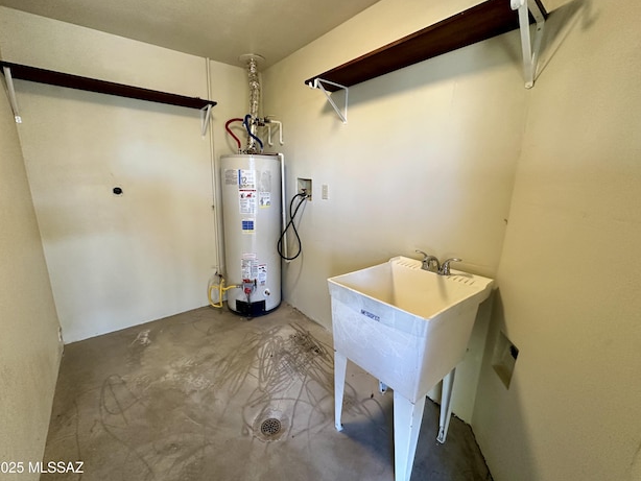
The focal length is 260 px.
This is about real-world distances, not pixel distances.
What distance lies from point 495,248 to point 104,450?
86.5 inches

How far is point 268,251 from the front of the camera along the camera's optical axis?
257 centimetres

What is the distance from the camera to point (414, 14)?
4.80 ft

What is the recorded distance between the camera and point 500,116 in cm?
123

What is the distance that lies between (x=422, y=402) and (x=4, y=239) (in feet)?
6.64

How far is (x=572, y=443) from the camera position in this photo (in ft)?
2.60

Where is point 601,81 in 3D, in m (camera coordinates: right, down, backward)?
(0.82, -0.46, -0.79)

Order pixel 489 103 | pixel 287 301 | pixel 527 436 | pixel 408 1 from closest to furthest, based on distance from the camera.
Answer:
pixel 527 436, pixel 489 103, pixel 408 1, pixel 287 301

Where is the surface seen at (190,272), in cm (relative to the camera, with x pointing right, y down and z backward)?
(-134, 33, -267)

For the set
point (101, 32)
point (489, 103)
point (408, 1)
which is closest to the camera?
point (489, 103)

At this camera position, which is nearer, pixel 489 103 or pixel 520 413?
pixel 520 413

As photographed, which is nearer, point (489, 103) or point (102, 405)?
point (489, 103)

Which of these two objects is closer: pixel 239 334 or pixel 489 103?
pixel 489 103

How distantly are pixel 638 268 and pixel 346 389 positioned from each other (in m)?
1.56

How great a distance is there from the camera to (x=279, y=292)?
2767mm

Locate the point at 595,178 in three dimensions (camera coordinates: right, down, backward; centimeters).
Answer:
(80, -18, -79)

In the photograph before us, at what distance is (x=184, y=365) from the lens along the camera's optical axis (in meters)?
1.91

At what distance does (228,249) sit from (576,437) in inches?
97.5

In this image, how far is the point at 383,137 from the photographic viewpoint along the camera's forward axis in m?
1.72

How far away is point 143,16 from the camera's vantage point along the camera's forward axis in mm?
1750

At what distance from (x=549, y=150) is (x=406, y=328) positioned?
2.78ft

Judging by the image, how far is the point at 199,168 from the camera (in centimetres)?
255

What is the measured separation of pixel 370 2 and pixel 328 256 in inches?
69.3
